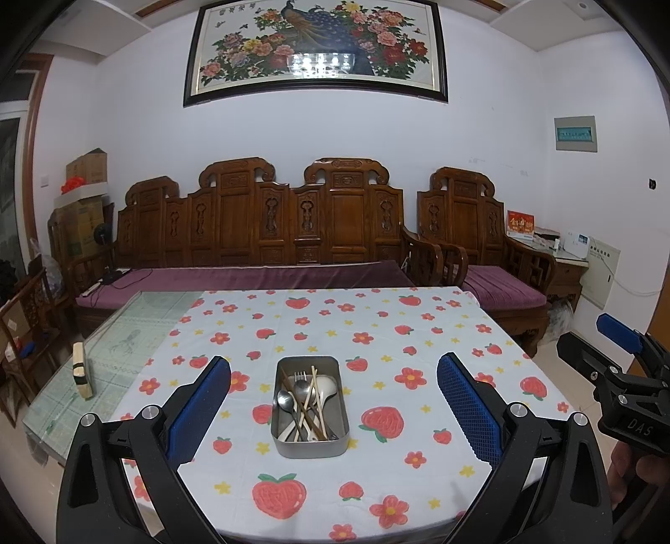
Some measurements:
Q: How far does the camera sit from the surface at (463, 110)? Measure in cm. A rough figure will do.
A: About 132 cm
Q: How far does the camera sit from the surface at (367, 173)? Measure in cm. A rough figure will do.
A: About 148 cm
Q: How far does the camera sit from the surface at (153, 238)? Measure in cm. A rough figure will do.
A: About 148 cm
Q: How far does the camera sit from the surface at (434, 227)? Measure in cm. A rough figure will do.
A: About 156 cm
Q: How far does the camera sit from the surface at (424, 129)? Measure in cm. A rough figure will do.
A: About 139 cm
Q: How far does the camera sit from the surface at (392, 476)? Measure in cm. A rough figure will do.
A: About 31 cm
